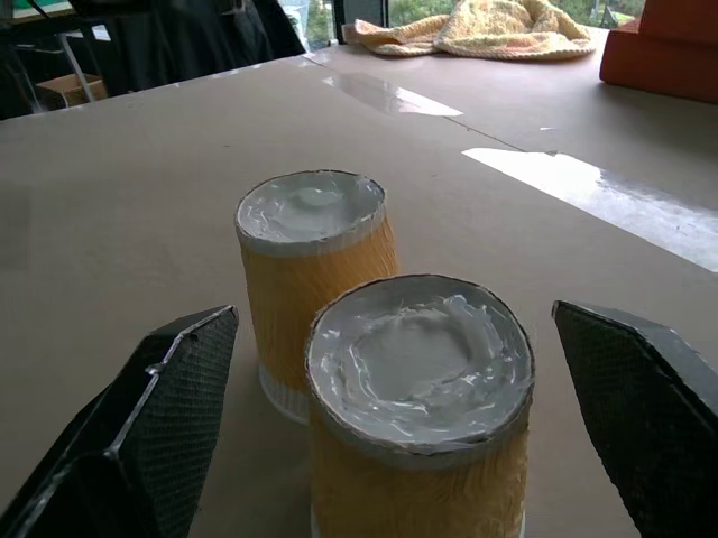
Does the surface at (191, 491) lie farther from the camera than the surface at (672, 183)? Reply YES or NO.
NO.

How much is the distance from the surface at (132, 417) to the surface at (495, 210) (mm)?
258 mm.

By how much does the camera's distance to the surface at (495, 210) exceed its distance to the surface at (632, 352) (mm)?
209 mm.

